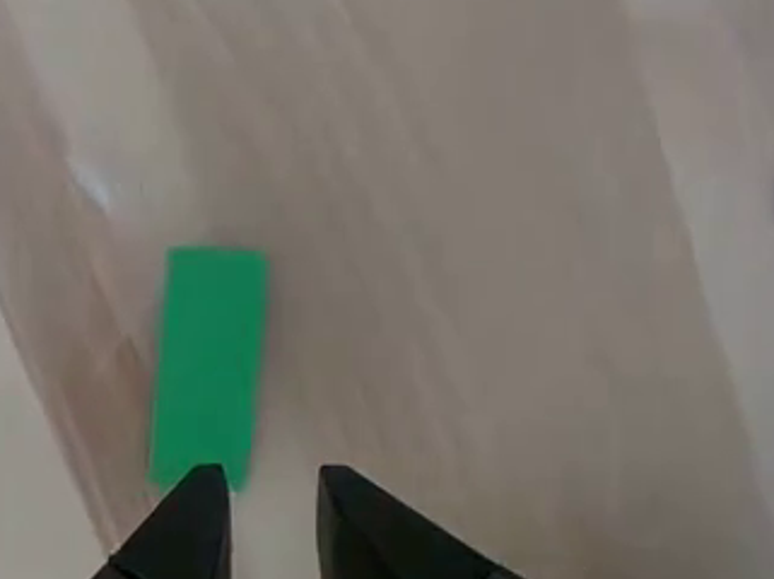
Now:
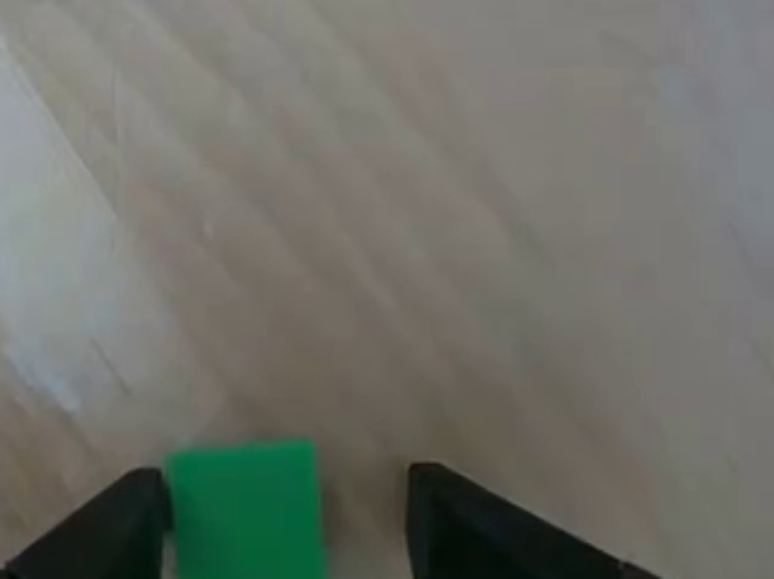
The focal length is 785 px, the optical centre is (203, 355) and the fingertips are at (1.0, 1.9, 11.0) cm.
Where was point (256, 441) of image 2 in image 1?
[226, 248]
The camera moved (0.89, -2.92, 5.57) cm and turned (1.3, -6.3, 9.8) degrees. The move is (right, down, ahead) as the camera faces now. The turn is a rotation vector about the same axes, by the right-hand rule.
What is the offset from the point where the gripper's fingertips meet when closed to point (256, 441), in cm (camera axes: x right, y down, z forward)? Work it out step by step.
Match in image 1: (226, 248)
Lens distortion: small
With the camera's turn undone = (226, 248) rotated by (-1.3, 6.3, -9.8) degrees = (295, 255)
Disparity in y = 255 - 441 = -186 px
Pixels from centre = 255 - 355 = -100 px
Depth = (focal length * move down - pixels from centre * move ahead) / disparity = (785 * (-2.92) - (-100) * 5.57) / (-186) = (-2292.2 - (-557)) / (-186) = -1735.2 / (-186) = 9.3 cm
Right of the camera = (x - centre x) * depth / focal length = (256 - 203) * 9.3 / 785 = 0.6 cm
Down from the camera = (y - centre y) * depth / focal length = (441 - 355) * 9.3 / 785 = 1.0 cm
Offset = (right, down, depth) - fingertips = (0.6, 1.0, 9.3) - (1.0, 1.9, 11.0) = (-0.4, -0.9, -1.7) cm
Between the fingers? maybe
